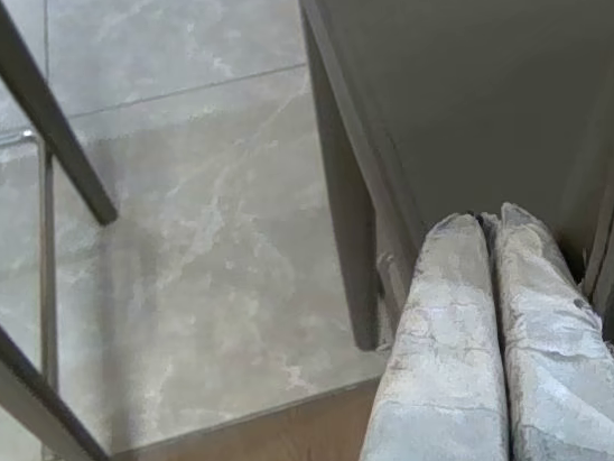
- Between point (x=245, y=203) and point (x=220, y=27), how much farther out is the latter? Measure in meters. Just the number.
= 0.286
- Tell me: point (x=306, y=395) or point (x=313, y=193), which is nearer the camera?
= point (x=306, y=395)
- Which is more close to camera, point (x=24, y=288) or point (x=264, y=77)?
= point (x=24, y=288)
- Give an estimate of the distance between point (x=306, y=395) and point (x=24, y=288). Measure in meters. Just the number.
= 0.422
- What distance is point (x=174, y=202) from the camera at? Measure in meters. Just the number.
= 1.099
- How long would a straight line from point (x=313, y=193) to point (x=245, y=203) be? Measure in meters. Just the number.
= 0.097
